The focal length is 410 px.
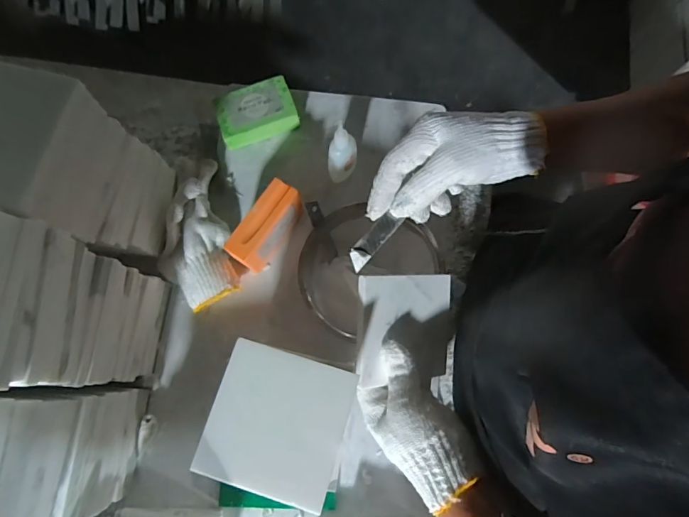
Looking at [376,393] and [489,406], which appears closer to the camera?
[489,406]

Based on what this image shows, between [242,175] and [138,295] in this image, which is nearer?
[138,295]

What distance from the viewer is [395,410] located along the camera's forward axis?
13.47 inches

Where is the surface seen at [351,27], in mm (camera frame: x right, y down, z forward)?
(27, -915, 1630)

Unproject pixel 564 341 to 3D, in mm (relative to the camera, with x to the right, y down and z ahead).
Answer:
(106, 40, 198)

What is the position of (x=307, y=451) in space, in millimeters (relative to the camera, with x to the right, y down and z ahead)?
(-27, 143, 306)

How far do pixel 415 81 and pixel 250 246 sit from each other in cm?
145.8

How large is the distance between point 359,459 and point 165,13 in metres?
1.45

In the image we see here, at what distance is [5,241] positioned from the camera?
0.745 feet

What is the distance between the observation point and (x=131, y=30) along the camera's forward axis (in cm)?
134.8

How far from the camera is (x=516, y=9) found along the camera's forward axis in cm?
175.0

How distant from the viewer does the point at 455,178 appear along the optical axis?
333 millimetres

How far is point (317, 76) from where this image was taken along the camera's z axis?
1643mm

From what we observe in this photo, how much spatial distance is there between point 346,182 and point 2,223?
34.6 centimetres

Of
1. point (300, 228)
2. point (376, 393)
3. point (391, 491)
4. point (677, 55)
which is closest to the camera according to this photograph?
point (376, 393)

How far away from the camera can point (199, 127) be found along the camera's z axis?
51.3 cm

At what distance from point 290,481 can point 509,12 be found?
6.682ft

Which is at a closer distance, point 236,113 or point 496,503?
point 496,503

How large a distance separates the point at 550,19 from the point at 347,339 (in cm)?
195.0

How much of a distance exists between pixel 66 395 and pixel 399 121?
1.451 feet

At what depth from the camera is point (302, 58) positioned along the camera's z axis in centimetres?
158.7

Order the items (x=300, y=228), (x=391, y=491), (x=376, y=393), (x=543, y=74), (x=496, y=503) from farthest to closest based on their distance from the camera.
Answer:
(x=543, y=74)
(x=300, y=228)
(x=391, y=491)
(x=376, y=393)
(x=496, y=503)

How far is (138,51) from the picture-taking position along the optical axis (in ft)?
4.67
